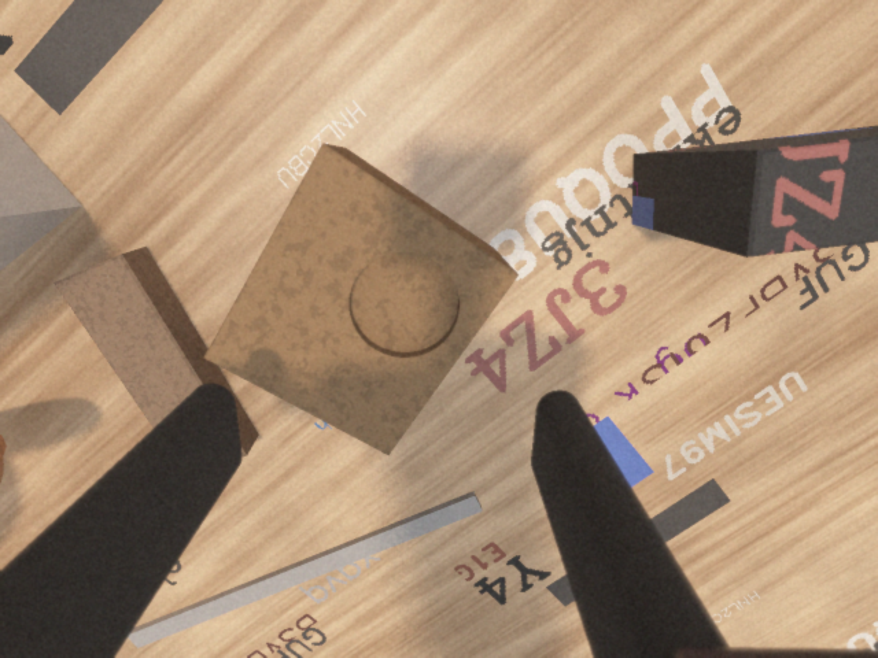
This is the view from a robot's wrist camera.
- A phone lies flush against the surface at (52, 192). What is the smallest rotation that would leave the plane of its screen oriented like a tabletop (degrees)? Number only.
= 90
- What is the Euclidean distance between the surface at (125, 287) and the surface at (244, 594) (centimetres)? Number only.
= 14.3
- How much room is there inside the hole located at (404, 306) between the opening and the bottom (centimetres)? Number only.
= 0.4
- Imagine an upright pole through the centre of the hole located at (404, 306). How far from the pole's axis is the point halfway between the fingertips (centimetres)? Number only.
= 2.1
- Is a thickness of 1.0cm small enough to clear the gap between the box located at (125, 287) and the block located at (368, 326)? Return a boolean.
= True
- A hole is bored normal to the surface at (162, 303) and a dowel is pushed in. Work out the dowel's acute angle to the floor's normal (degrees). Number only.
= 89
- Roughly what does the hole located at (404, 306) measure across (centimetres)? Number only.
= 3.0
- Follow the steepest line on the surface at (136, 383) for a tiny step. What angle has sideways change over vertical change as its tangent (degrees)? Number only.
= 90
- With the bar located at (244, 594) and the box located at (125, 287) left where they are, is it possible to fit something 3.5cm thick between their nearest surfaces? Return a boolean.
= True
